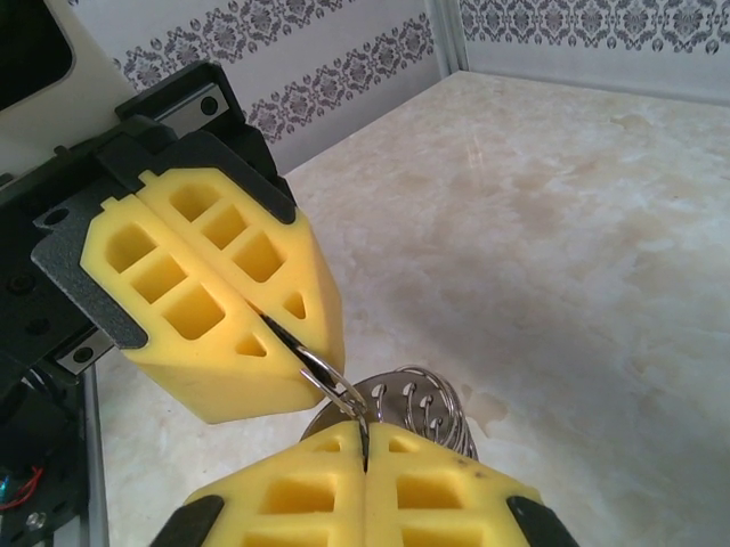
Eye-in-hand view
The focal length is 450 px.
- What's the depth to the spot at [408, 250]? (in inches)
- 18.6 inches
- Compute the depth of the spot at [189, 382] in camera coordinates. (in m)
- 0.095 meters
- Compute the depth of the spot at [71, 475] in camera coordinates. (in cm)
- 38.3 centimeters
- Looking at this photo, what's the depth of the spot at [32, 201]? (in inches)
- 4.4 inches
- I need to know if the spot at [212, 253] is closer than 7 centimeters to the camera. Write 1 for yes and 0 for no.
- 0
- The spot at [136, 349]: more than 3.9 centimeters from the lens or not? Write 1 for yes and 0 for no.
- 1
